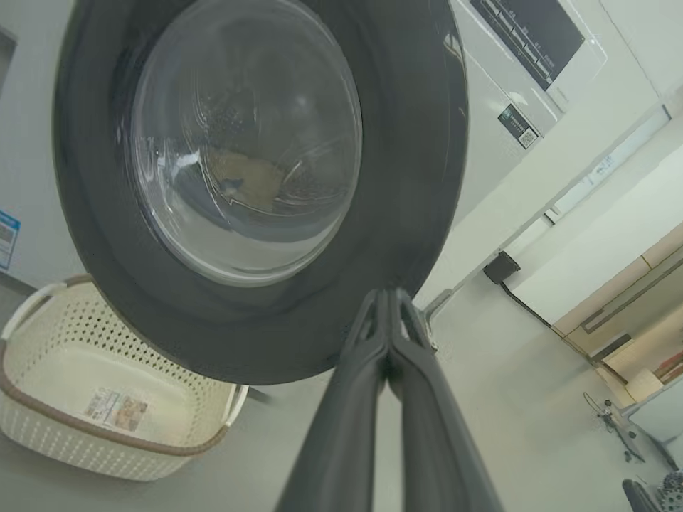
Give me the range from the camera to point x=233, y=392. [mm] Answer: 562
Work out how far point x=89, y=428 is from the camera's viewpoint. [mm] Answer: 421
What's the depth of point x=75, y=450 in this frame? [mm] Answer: 448
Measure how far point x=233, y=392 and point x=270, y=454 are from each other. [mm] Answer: 200
